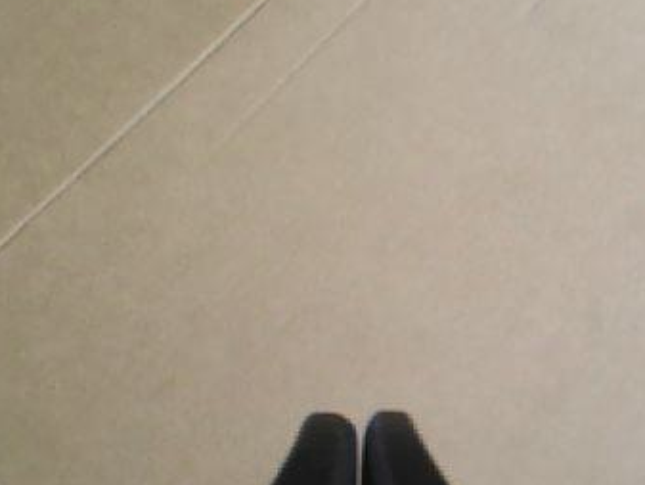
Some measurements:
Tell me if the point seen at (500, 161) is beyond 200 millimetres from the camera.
Yep
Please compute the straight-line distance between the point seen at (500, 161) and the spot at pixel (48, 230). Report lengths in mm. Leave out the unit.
158
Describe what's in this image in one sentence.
A plain beige surface with a couple of thin pale diagonal lines toward the upper left, and two dark gripper fingertips at the bottom edge.
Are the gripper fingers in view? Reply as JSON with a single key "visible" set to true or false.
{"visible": true}
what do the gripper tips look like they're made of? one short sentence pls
They look like dark rubber or plastic.
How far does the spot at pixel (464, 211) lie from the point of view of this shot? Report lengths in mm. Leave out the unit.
330
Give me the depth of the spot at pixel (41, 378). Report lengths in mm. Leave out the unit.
297
